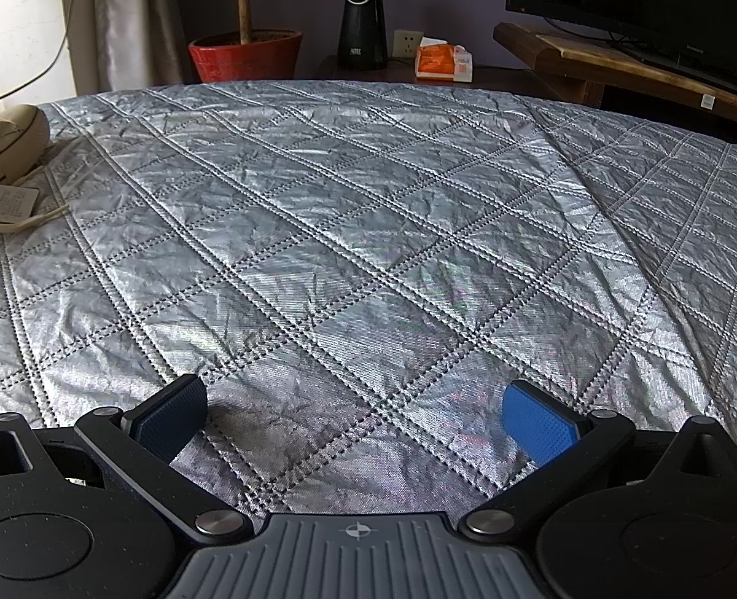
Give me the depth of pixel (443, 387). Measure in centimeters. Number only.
16.6

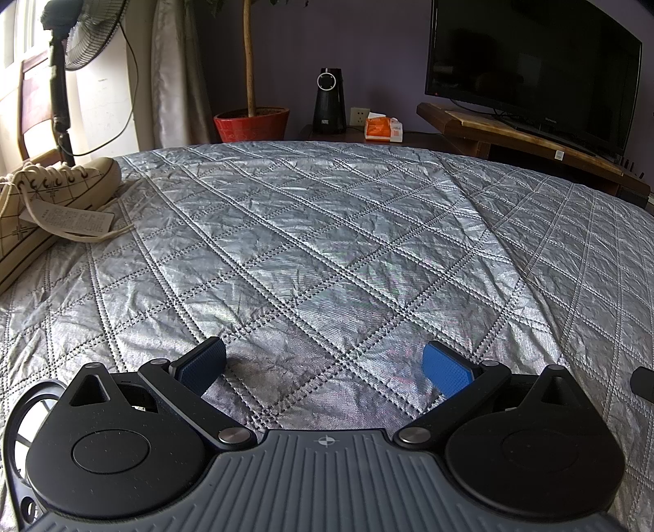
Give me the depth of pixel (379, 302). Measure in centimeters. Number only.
19.0

